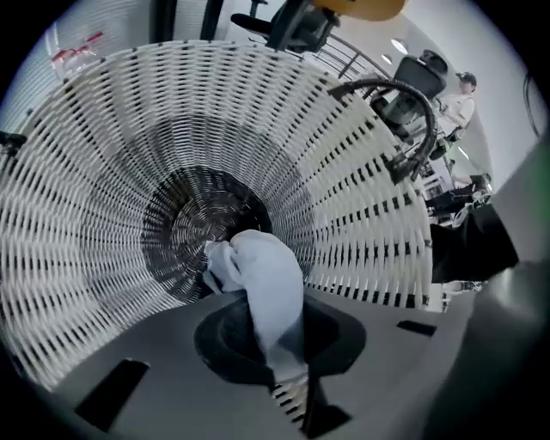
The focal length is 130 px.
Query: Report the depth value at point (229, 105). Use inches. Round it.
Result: 7 inches.
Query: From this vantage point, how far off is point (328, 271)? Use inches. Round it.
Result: 6 inches.
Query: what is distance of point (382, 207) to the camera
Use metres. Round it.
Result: 0.10 metres.
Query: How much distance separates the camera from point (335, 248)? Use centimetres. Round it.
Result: 15 centimetres.
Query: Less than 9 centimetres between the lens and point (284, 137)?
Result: No.
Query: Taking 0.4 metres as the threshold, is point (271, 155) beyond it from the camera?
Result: No.
